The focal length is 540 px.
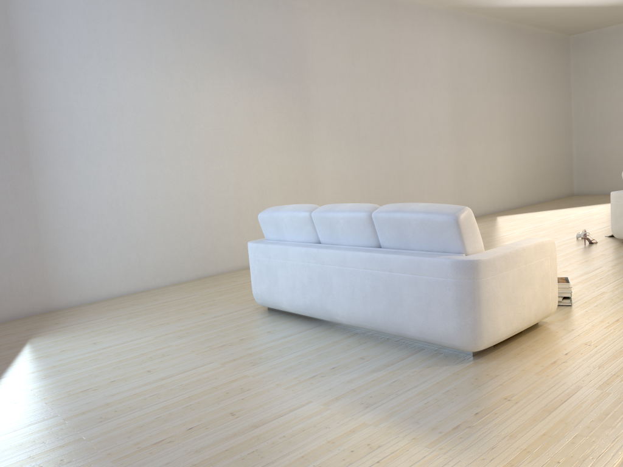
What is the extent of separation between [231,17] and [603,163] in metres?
9.41

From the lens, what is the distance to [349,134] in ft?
24.8

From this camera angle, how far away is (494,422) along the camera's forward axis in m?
2.25

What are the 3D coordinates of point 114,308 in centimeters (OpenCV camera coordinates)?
(-180, 69, 494)

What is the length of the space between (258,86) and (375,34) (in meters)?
2.35

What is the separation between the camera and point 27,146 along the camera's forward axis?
4.85 m

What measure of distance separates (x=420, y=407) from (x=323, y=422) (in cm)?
45

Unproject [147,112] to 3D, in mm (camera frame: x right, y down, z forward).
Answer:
(-1699, -1252, 5592)

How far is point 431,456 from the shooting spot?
80.2 inches

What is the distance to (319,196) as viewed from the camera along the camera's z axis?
7228 mm

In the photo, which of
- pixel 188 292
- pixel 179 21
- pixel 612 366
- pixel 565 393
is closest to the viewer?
pixel 565 393

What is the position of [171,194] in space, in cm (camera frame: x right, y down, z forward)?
(-151, -42, 580)

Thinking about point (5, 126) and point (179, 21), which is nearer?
point (5, 126)

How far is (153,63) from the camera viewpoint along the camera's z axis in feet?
18.4

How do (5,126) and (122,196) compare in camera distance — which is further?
(122,196)

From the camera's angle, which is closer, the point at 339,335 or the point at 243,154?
the point at 339,335

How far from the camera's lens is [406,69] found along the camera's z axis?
834 cm

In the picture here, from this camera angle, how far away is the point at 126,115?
17.9 feet

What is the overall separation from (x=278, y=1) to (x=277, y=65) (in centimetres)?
79

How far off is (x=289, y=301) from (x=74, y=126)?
9.20ft

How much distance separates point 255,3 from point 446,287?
4.84m

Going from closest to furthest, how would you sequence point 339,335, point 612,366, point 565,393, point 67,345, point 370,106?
point 565,393, point 612,366, point 339,335, point 67,345, point 370,106

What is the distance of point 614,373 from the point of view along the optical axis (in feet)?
8.65
